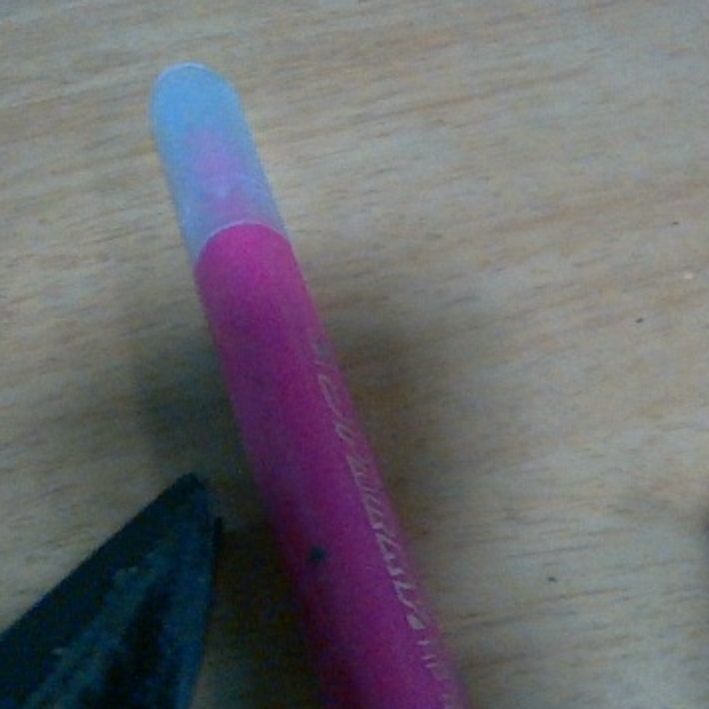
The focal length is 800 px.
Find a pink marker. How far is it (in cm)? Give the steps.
Location: (321, 487)
Endpoints: (254, 479), (365, 437)
Size in pixels = sqrt((365 - 254)^2 + (479 - 437)^2) = 119 px
Physical size: about 1.5 cm
Depth = focal length * physical size / size in pixels = 800 * 1.5 / 119 = 10.1 cm
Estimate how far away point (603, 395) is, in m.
0.12
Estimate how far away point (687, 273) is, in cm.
13.2
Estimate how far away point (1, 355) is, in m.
0.12
